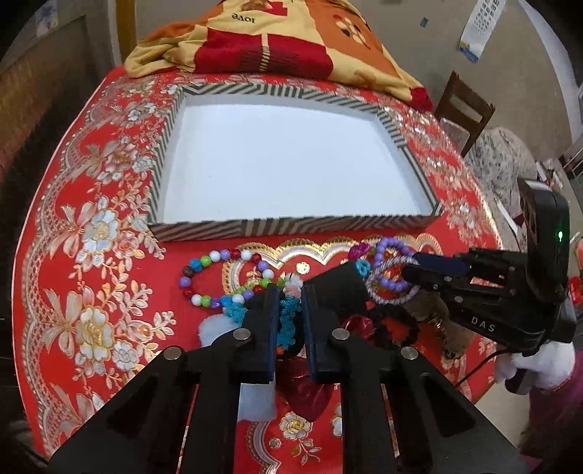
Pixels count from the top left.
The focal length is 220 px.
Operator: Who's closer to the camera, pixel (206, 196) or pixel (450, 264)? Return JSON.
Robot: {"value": "pixel (450, 264)"}
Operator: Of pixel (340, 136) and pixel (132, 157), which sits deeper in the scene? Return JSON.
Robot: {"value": "pixel (340, 136)"}
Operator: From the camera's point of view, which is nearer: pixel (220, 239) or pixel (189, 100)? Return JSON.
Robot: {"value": "pixel (220, 239)"}
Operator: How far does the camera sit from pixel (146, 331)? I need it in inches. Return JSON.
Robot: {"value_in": 5.9}
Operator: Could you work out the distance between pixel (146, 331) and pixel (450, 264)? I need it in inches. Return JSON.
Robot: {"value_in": 10.9}
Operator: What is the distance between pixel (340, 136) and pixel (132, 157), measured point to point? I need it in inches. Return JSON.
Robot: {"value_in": 11.4}
